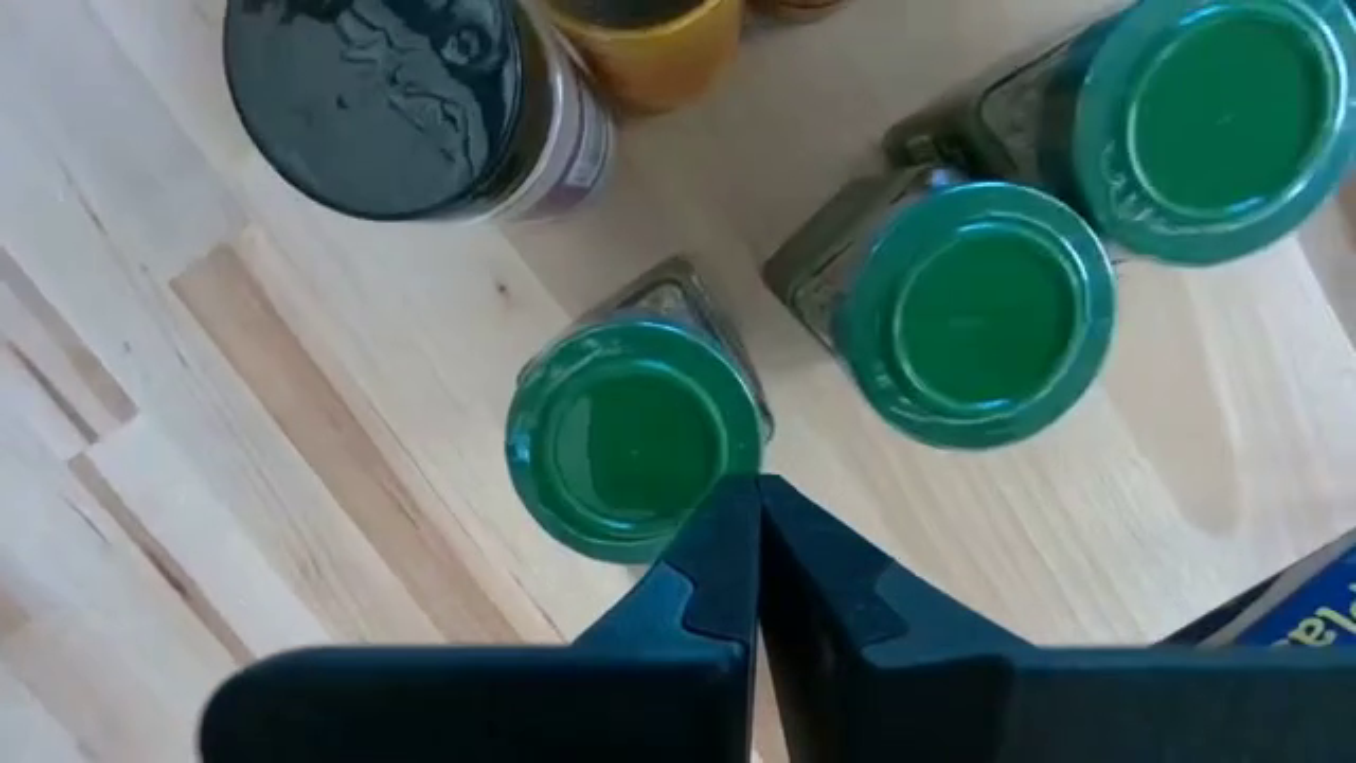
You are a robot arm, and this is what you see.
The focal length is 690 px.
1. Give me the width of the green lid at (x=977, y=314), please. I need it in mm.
About 42 millimeters.
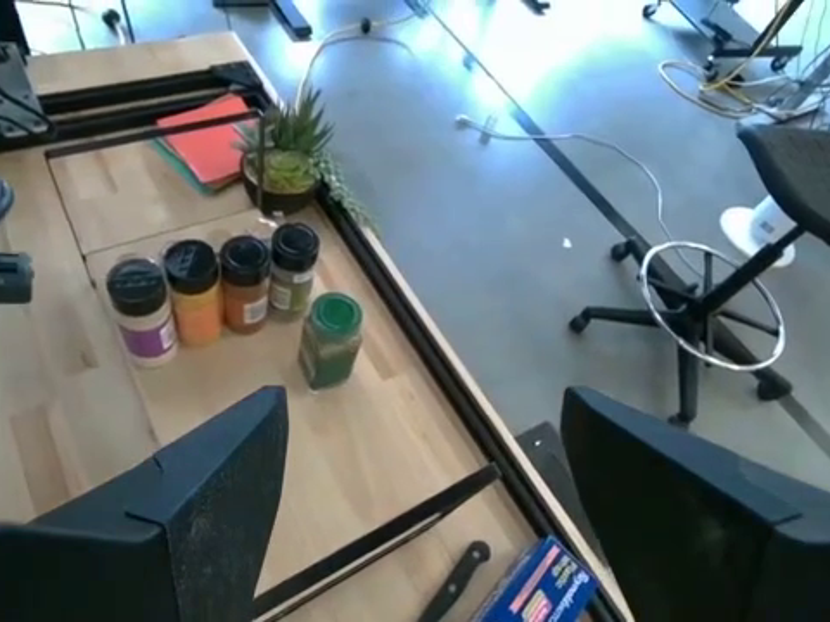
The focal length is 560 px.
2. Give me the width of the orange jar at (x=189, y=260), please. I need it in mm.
About 40 millimeters.
